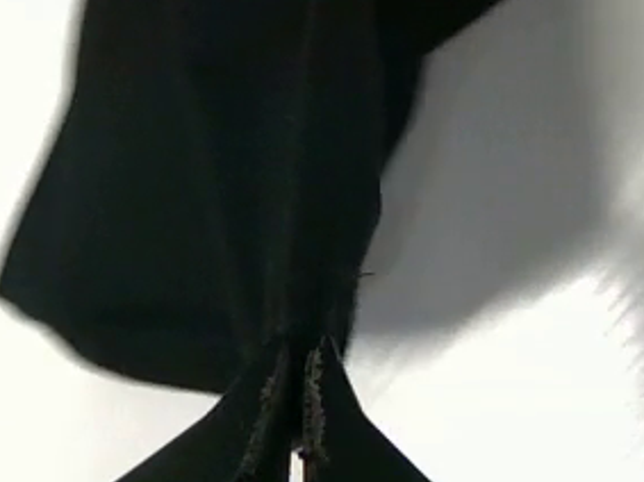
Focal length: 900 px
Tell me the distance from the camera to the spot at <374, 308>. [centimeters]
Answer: 27.8 cm
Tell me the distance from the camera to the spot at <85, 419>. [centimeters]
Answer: 34.5 cm
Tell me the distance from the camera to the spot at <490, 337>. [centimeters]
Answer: 26.0 cm
